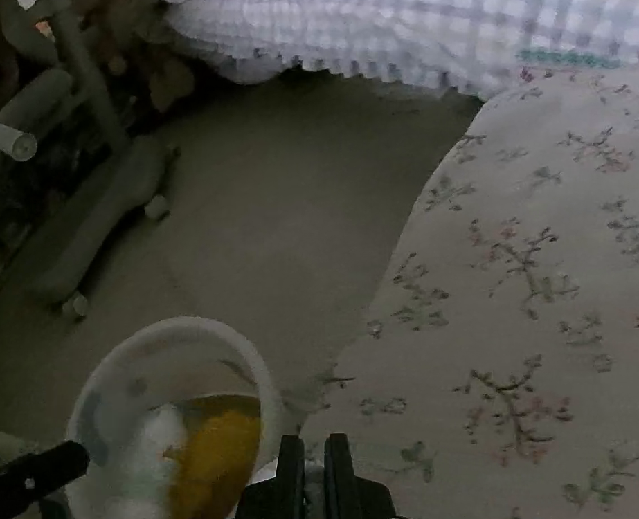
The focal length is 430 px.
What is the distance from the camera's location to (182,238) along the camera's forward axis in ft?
2.995

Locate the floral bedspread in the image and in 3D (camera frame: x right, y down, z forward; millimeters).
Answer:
(624, 338), at (147, 30, 165)

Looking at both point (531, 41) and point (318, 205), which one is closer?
point (531, 41)

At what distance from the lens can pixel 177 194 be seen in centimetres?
105.4

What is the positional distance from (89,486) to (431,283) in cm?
28.2

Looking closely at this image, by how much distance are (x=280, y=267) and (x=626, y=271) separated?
0.597m

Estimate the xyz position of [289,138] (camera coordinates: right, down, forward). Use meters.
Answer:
(-0.072, -0.299, 1.014)

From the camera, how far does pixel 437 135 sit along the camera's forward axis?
0.824m

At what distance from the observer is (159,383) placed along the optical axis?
335mm

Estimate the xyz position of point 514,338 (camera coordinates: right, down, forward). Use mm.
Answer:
(95, 35, 190)

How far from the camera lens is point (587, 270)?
0.196 meters

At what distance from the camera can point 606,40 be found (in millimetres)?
276

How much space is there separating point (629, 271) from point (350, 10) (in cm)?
51.2

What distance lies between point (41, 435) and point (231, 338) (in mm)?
739

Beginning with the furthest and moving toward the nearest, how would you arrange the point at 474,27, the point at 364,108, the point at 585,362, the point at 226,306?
the point at 364,108, the point at 226,306, the point at 474,27, the point at 585,362

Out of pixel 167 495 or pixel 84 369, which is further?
pixel 84 369

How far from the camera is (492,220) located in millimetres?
245

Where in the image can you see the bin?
[187, 327]

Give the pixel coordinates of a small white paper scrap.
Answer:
(313,486)

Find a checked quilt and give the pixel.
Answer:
[520, 5]

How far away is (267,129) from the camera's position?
108.9 centimetres
